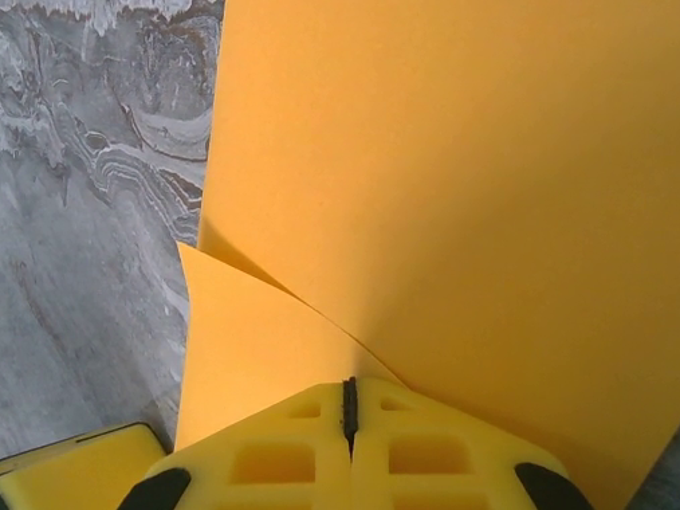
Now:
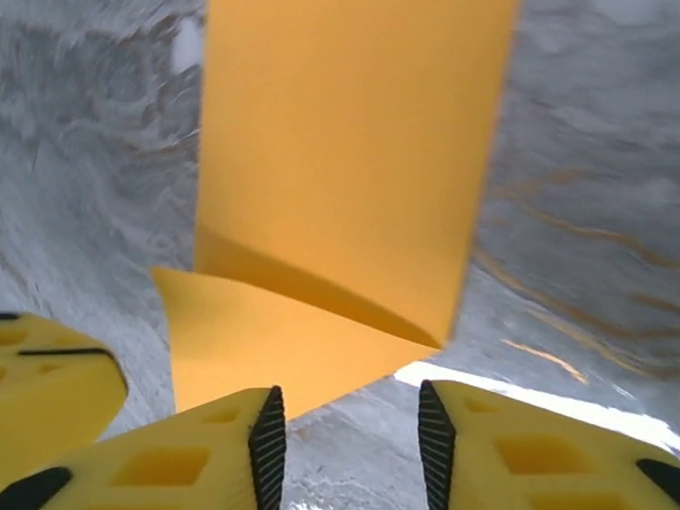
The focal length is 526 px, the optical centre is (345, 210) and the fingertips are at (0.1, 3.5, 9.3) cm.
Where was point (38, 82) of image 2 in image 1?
[63, 90]
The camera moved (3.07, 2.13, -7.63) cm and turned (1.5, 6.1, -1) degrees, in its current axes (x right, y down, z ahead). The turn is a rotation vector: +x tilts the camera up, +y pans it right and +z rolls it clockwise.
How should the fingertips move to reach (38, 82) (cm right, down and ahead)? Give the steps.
Match in image 1: (63, 90)
Lens distortion: small
Corrected for the turn = (63, 90) rotated by (-1.5, -6.1, 1) degrees = (-10, 91)
Shift in x = -10 - 38 = -48 px
Pixels from centre = -10 - 345 = -355 px
Depth = (focal length * move right - pixels from centre * move ahead) / shift = (526 * 3.07 - (-355) * (-7.63)) / (-48) = (1614.82 - 2708.65) / (-48) = -1093.83 / (-48) = 22.8 cm
Right of the camera = (x - centre x) * depth / focal length = (38 - 345) * 22.8 / 526 = -13.3 cm
Down from the camera = (y - centre y) * depth / focal length = (82 - 210) * 22.8 / 526 = -5.5 cm
Offset = (right, down, depth) - fingertips = (-13.3, -5.5, 22.8) - (0.1, 3.5, 9.3) = (-13.4, -9.0, 13.5) cm
Would closing now pinch that exact spot? no
